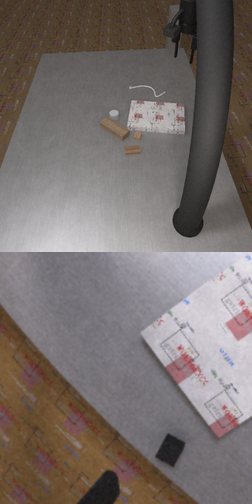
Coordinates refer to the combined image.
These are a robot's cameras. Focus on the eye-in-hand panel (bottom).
Operator: Determine whether the surface at 46,484 or the surface at 170,327 is closer to the camera. Answer in a sentence.
Robot: Comparing how far the surface at 46,484 and the surface at 170,327 are from the camera, the nearer is the surface at 170,327.
Operator: Based on this photo, what's the distance between the block @ 170,450 and the surface at 219,370? Measure in m. Answer in a sentence.
Robot: Measured point to point, the block @ 170,450 and the surface at 219,370 are 0.118 metres apart.
Operator: Of the surface at 219,370 and the surface at 116,333, which sits deeper in the scene? Answer in a sentence.
Robot: Measured from the camera, the farther of the surface at 219,370 and the surface at 116,333 is the surface at 116,333.
Operator: Kindly provide the distance between the surface at 46,484 and the surface at 170,327. Measure in m. Answer in a sentence.
Robot: The estimated distance from the surface at 170,327 to the surface at 46,484 is 1.178 metres.
